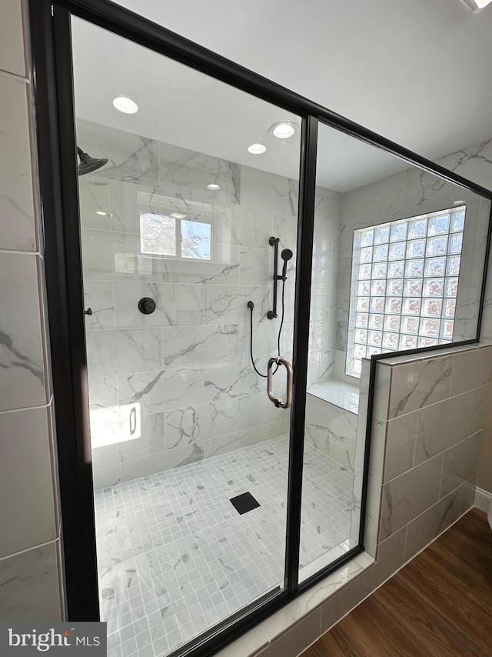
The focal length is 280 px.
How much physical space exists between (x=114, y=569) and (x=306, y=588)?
0.92 metres

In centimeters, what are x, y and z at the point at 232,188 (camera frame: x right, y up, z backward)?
(-10, 106, -209)

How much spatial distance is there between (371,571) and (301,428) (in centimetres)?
87

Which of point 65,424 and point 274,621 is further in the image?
point 274,621

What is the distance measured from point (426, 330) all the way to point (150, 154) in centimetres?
207

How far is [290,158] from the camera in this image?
4.99ft

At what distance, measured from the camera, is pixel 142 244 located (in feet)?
6.01

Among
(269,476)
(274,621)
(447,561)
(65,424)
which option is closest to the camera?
(65,424)

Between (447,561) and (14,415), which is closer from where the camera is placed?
(14,415)

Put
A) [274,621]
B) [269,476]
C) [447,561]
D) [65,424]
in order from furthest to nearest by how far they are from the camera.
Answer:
[269,476] → [447,561] → [274,621] → [65,424]

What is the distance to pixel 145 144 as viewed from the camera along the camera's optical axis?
5.76 ft

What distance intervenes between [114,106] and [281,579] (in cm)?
241

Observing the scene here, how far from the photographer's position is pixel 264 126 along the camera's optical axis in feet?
4.84

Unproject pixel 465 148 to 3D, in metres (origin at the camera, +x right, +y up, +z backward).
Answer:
(1.42, 1.17, -1.78)

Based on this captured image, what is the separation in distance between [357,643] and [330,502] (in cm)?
60

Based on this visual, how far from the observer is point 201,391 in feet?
7.09

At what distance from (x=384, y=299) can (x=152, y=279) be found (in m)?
1.57

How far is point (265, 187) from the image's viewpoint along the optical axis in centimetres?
213

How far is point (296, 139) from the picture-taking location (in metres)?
1.09

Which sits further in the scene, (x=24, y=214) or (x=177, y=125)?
(x=177, y=125)

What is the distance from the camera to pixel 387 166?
5.01ft

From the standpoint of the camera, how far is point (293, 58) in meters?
1.16

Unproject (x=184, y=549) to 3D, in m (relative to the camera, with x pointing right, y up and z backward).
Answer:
(-0.33, -1.18, -1.47)
